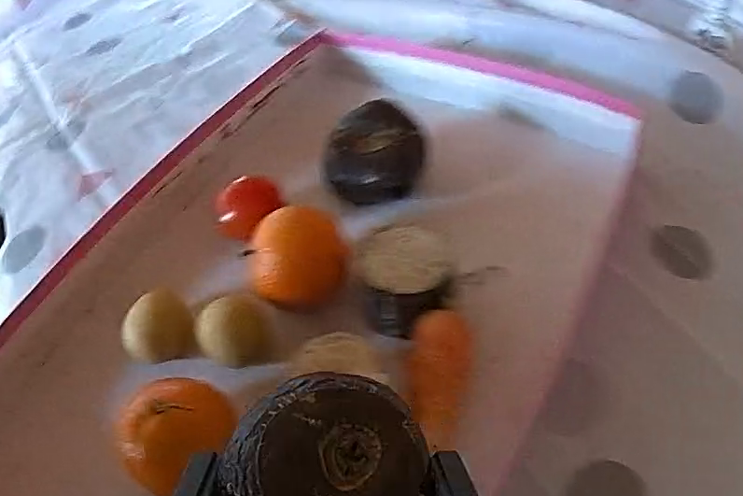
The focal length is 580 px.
Operator: Between the pink tray and the yellowish round fruit located at (157, 323), which is nearer the lens?
Robot: the yellowish round fruit
Operator: Distance of the carrot from the lens?
Robot: 19 cm
Operator: narrower than 4.3 cm, the yellowish round fruit located at (157, 323)? Write 1 for yes and 0 for no.
Robot: 1
